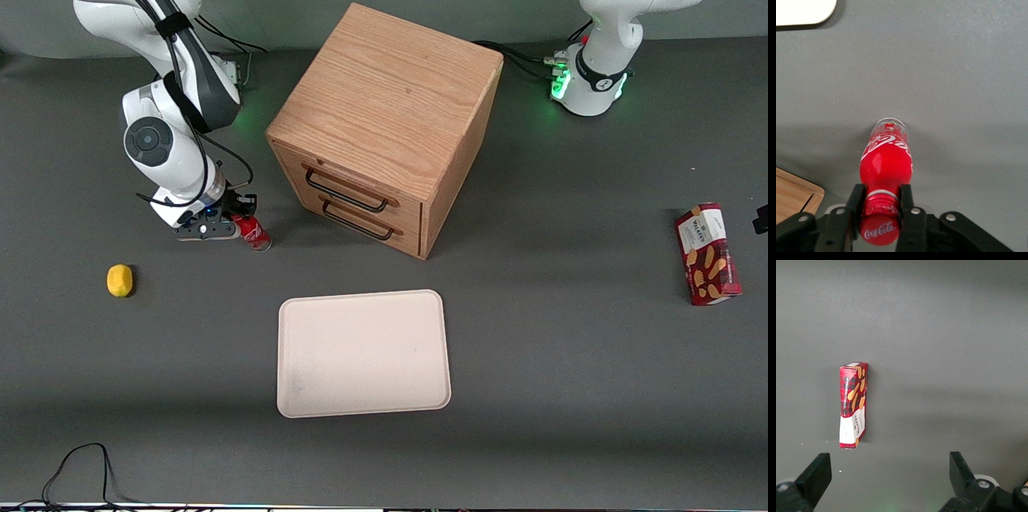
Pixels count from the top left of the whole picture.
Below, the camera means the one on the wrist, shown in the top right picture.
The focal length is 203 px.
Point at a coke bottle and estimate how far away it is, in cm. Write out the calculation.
Pixel: (884, 158)
Endpoints: (860, 179), (908, 183)
Size in the image = √((908 − 860)² + (183 − 179)²) = 48 px
Actual size ≈ 3.9 cm
Depth = focal length × actual size / size in the image = 203 × 3.9 / 48 = 16.5 cm
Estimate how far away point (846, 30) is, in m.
0.264
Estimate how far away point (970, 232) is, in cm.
8.9
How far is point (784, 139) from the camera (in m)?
0.304
